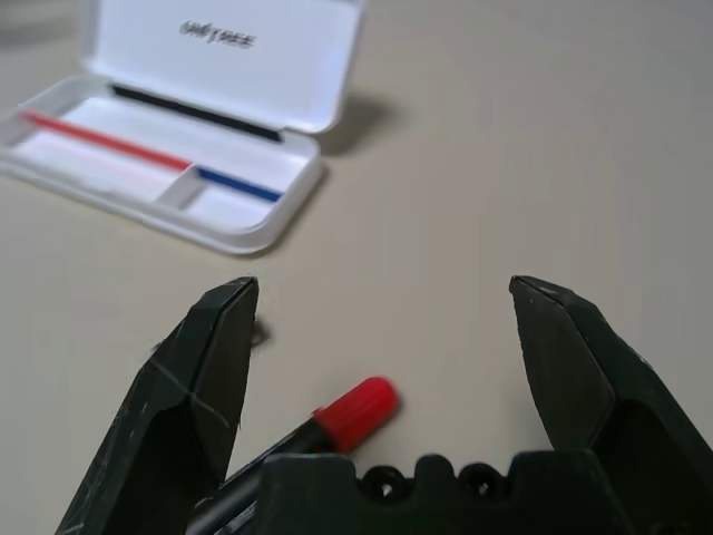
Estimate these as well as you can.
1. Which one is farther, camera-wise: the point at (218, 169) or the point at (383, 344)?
the point at (218, 169)
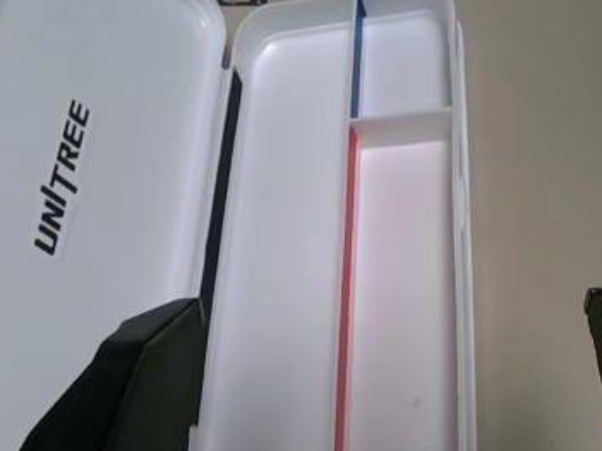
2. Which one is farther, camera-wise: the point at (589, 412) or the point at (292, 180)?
the point at (292, 180)
